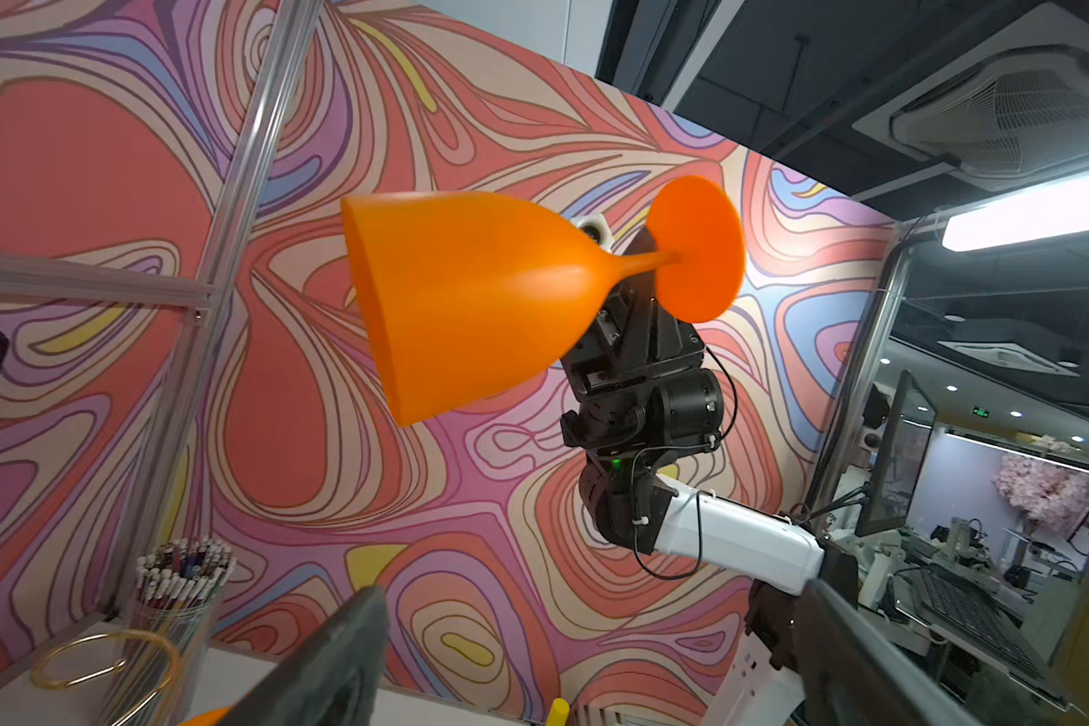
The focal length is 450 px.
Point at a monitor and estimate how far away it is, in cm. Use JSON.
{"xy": [911, 419], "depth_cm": 69.3}
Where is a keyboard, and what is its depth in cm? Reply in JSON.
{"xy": [955, 604], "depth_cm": 68.5}
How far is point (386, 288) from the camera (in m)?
0.140
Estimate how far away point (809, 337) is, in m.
0.773
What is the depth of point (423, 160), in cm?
68.1
